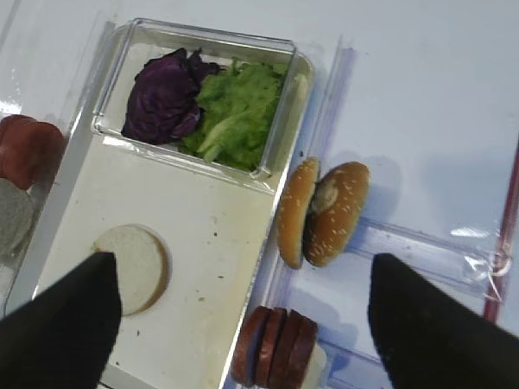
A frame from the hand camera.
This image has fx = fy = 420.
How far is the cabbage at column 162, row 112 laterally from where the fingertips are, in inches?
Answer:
left 3.2
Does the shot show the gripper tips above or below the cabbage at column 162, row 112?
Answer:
below
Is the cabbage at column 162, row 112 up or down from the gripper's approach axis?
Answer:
down
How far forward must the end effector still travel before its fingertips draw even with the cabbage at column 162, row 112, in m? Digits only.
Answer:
0.326
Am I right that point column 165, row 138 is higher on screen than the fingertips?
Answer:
yes
